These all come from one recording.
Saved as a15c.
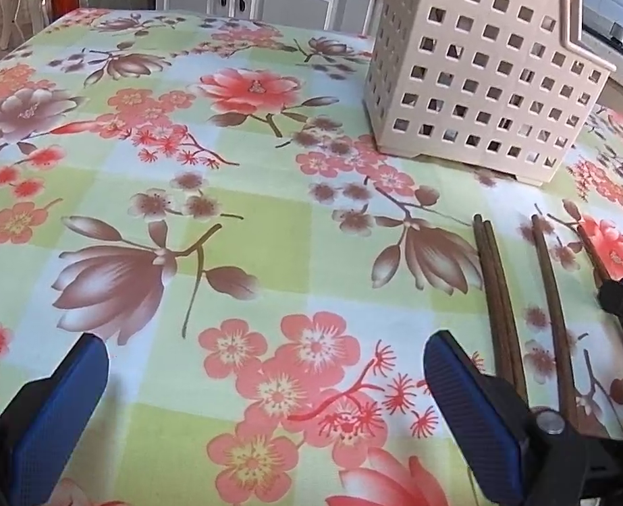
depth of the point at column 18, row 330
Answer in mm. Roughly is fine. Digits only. 130
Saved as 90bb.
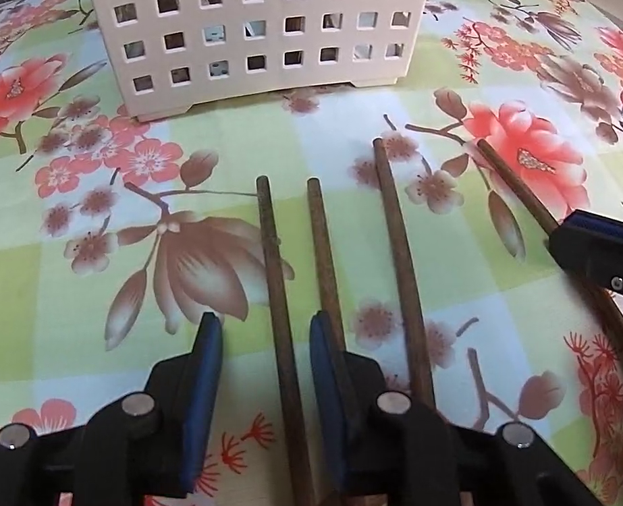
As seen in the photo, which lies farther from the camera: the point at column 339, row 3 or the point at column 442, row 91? point at column 442, row 91
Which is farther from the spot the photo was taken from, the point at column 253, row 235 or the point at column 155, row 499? point at column 253, row 235
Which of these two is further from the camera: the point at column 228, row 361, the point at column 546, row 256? point at column 546, row 256
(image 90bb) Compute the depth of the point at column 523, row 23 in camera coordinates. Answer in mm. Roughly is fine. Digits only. 273
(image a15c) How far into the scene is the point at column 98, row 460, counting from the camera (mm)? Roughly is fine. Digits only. 110
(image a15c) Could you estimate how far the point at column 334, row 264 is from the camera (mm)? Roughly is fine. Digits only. 187
